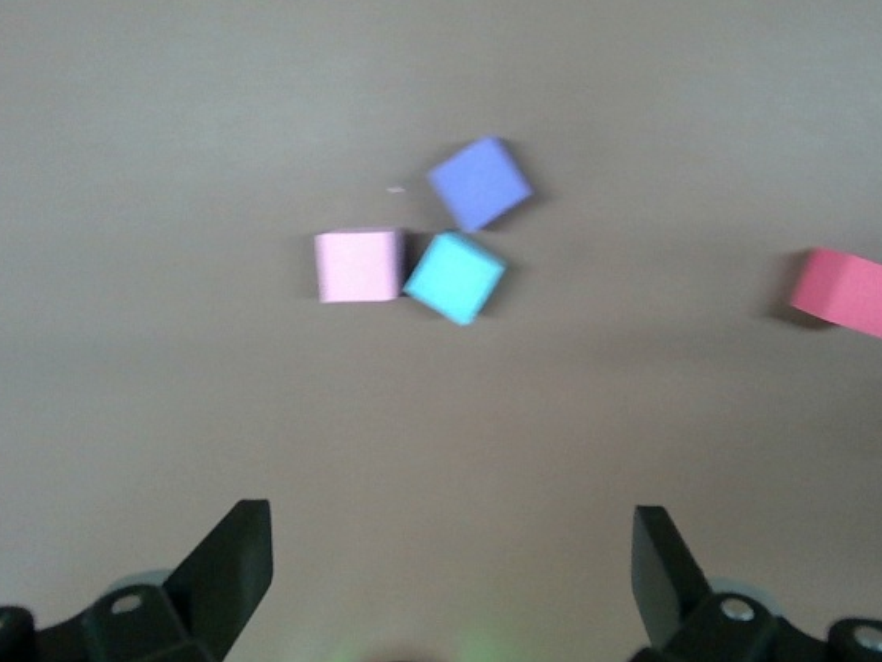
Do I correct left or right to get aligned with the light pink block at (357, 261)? left
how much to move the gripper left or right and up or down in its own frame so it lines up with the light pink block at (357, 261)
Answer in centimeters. left 10.7 cm / up 6.6 cm
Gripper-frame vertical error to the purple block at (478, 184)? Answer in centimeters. up 13.0 cm
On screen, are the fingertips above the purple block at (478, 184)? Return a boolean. false
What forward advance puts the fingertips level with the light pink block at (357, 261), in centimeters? 37.9 cm
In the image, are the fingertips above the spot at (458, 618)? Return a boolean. true
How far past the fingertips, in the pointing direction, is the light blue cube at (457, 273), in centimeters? 37.4 cm
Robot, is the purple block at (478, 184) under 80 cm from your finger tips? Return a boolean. true
